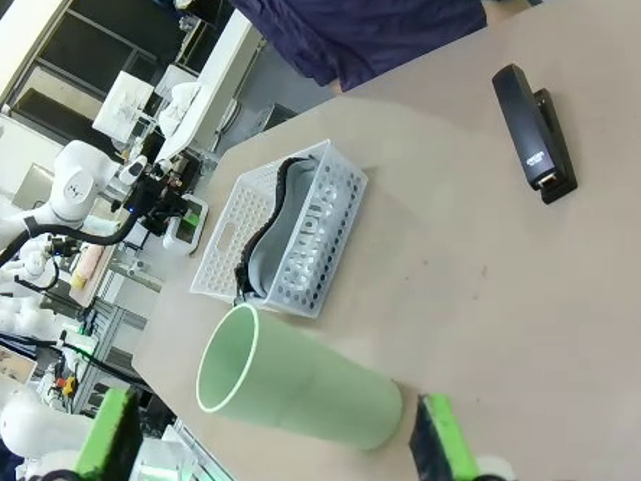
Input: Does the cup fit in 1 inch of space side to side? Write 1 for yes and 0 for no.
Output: 0
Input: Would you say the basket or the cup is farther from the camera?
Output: The basket
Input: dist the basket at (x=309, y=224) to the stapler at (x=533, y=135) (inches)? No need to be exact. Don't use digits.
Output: Twelve inches
